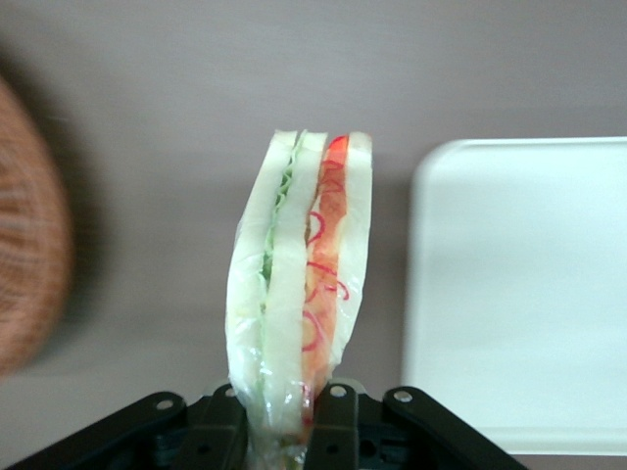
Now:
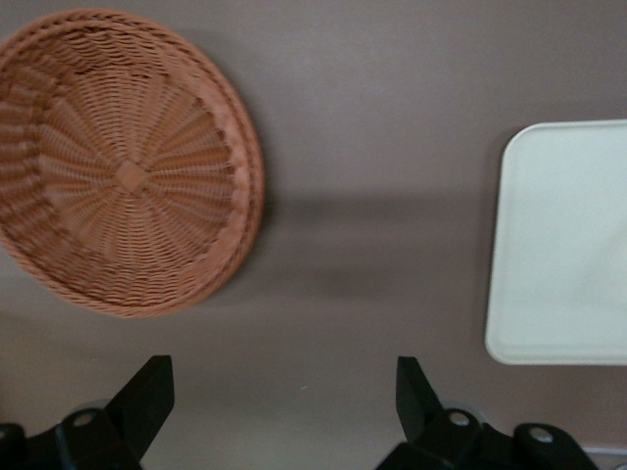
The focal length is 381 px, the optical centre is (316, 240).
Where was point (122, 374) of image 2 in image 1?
out of view
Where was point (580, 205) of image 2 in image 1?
[532, 251]
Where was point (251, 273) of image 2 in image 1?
[96, 337]
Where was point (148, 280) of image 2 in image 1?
out of view
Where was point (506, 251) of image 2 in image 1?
[436, 311]
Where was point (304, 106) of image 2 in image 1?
[145, 110]
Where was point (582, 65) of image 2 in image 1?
[531, 59]
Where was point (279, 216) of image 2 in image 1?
[126, 263]
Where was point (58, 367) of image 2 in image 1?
out of view
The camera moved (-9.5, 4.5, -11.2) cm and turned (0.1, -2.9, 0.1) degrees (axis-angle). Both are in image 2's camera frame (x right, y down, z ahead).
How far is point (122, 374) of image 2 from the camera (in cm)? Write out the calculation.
Match in image 1: out of view, so can't triangulate
Depth by eye: about 49.7 cm
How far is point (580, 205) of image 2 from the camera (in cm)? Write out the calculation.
Match in image 1: (532, 251)
Lens distortion: small
Corrected for the turn = (532, 251) rotated by (-0.1, 2.9, -0.1) degrees = (558, 252)
Shift in y = 252 - 205 = 47 px
Pixels from centre = 252 - 240 = 12 px
Depth = (focal length * move down - pixels from centre * move ahead) / shift = (381 * 4.5 - 12 * (-11.2)) / 47 = (1714.5 - (-134.4)) / 47 = 1848.9 / 47 = 39.3 cm
